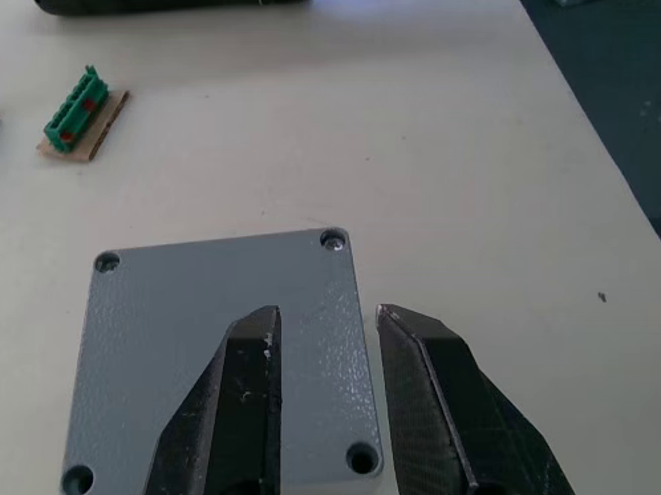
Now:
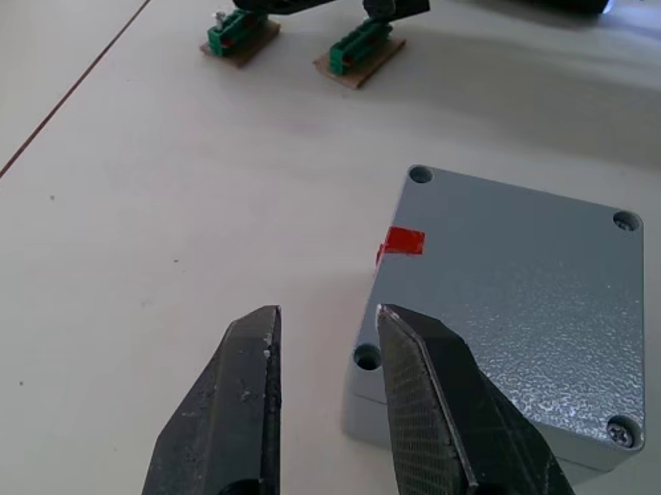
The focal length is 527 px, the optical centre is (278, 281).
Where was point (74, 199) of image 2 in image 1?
out of view
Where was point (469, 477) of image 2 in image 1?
on the gripper
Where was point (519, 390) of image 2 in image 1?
hidden
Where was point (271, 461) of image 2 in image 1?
on the gripper
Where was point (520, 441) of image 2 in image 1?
on the gripper
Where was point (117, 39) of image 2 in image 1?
out of view
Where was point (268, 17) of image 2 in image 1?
out of view
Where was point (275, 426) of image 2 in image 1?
on the gripper
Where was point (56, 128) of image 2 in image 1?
out of view
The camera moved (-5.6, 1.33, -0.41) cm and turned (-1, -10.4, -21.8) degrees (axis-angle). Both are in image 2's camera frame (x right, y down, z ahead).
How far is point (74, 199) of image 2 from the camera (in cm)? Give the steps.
In image 1: out of view, so can't triangulate
Depth by eye ≈ 24.7 cm
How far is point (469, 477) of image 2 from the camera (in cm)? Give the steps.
In image 1: it moves with the camera, so can't triangulate
Depth by eye ≈ 5.8 cm
